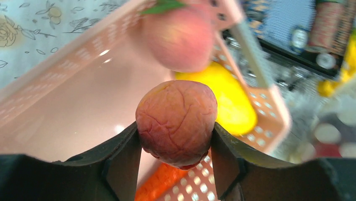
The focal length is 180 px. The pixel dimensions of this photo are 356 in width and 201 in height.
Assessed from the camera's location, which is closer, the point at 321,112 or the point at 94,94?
the point at 94,94

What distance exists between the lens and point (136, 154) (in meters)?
0.120

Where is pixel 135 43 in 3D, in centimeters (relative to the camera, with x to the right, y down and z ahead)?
(-5.1, -6.9, 21.2)

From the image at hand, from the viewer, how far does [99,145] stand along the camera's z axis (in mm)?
91

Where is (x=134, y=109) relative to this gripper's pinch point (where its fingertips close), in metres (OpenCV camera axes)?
(-0.052, -0.010, 0.075)

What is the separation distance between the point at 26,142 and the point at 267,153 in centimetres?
26.4

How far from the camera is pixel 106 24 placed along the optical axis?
0.411ft

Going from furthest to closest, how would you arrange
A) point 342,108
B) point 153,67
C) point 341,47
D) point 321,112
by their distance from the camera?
point 342,108, point 321,112, point 341,47, point 153,67

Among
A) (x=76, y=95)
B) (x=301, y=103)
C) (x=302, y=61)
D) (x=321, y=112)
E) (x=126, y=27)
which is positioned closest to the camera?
(x=126, y=27)

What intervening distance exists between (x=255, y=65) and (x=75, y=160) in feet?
0.586

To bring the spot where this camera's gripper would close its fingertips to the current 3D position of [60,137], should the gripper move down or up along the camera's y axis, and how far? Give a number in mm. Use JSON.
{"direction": "down", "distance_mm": 21}

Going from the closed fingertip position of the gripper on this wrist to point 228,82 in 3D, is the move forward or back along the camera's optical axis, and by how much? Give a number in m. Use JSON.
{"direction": "forward", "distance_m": 0.058}

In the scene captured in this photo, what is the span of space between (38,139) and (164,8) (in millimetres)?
185

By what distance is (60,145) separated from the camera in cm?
19.8

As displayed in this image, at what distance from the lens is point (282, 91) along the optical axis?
325 mm

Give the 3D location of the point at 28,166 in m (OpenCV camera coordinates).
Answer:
(-0.033, 0.014, 0.038)

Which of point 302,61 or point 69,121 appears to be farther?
point 302,61

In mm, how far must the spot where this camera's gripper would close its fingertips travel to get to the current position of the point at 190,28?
82

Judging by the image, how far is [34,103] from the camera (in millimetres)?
182

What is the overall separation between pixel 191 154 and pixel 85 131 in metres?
0.148

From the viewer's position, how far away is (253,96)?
22.3cm

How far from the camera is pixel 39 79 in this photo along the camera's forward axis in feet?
0.416

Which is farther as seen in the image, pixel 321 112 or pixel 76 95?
pixel 321 112

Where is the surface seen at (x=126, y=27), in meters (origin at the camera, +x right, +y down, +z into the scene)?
(-0.051, -0.072, 0.173)

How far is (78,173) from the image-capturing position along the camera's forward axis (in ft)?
0.170

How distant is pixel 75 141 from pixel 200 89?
0.165 meters

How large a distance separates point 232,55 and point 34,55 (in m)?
0.224
